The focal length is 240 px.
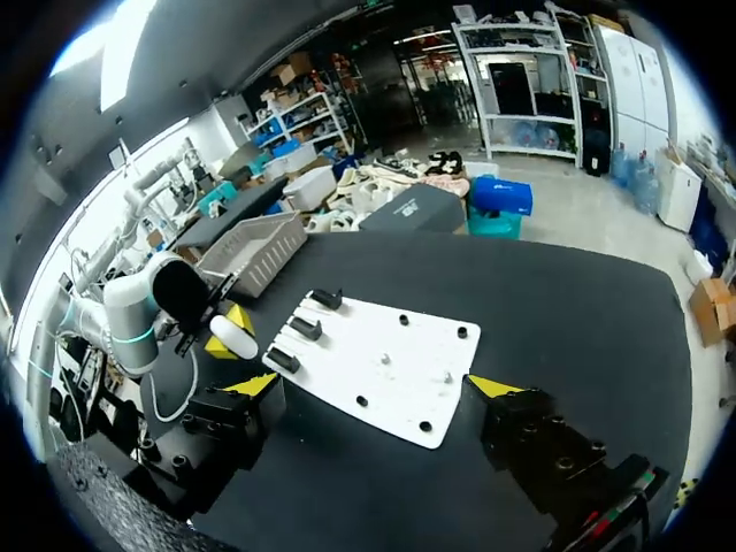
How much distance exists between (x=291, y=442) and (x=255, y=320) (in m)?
0.271

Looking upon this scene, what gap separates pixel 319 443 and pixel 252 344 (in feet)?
0.484

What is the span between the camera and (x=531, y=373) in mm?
220

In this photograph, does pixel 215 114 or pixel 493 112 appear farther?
pixel 215 114

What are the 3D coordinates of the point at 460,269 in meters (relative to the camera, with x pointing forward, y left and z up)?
(0.364, -0.137, 0.030)

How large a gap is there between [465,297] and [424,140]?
13.290 feet

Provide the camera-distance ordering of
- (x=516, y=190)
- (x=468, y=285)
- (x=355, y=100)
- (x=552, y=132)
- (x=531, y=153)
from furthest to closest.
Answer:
(x=355, y=100), (x=531, y=153), (x=552, y=132), (x=516, y=190), (x=468, y=285)

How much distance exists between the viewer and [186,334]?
9.50 inches

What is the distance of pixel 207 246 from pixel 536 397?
1.540m

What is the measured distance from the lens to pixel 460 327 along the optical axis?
0.274 m

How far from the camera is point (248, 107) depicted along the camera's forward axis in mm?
3563

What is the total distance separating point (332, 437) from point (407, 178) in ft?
3.721

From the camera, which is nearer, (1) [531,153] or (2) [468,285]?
(2) [468,285]

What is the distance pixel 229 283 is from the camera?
0.286 meters

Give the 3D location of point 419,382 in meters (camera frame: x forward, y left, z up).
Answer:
(0.258, -0.052, -0.106)

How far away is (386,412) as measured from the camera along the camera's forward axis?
24.5 cm

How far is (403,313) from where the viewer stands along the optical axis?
1.093ft

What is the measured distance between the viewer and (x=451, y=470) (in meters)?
0.183

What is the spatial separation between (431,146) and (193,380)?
12.542 ft

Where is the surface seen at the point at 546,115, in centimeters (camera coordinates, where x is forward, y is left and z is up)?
(162.6, -191.4, 191.3)

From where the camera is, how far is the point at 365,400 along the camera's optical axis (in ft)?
0.835

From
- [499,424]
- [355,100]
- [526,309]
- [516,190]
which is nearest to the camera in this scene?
[499,424]
